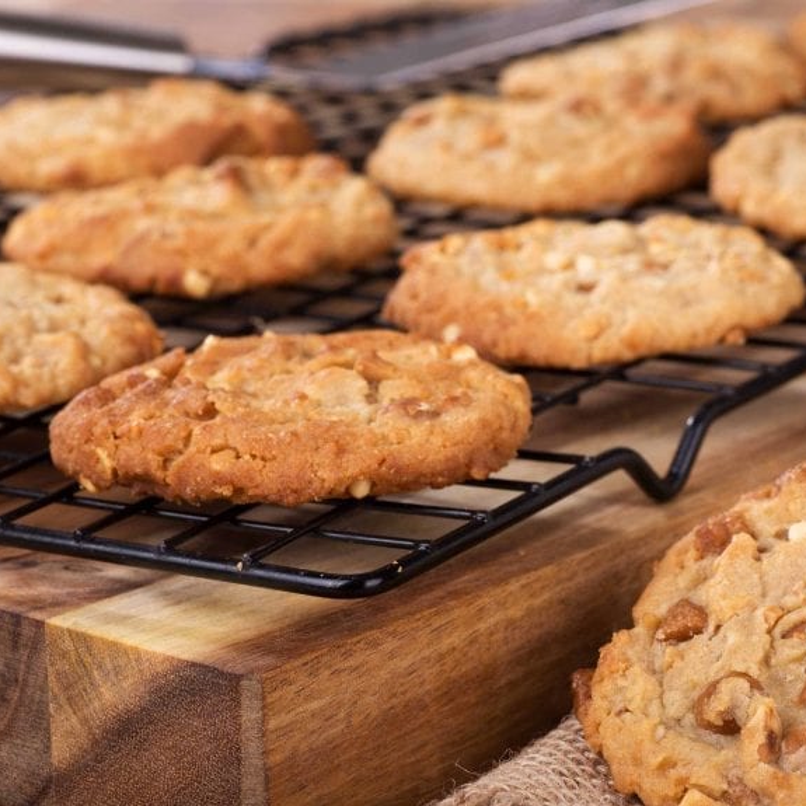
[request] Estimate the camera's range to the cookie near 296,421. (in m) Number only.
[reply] 0.51
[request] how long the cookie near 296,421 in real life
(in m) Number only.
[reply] 0.08
